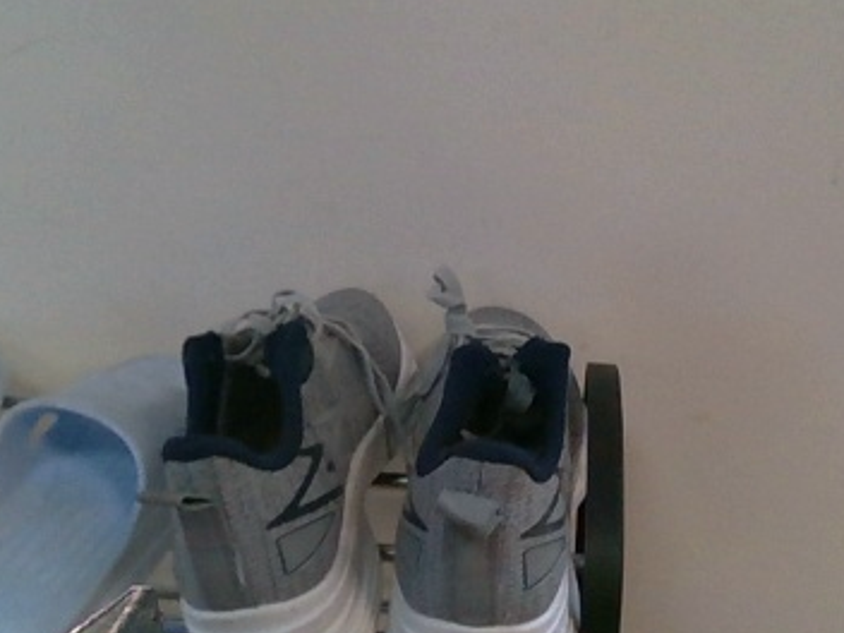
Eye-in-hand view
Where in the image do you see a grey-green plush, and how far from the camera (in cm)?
I'd need a view that shows the grey-green plush, and this one doesn't.
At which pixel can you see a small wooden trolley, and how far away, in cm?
This photo doesn't show any small wooden trolley.
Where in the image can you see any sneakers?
column 279, row 497
